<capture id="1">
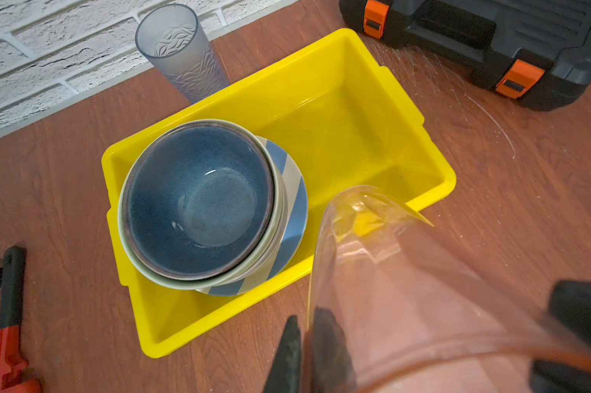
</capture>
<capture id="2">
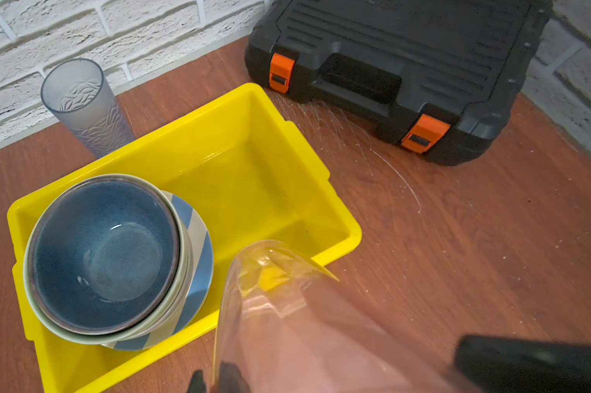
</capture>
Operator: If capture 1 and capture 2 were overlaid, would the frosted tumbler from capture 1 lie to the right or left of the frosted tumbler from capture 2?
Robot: right
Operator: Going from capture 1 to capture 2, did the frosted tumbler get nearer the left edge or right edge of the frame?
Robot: left edge
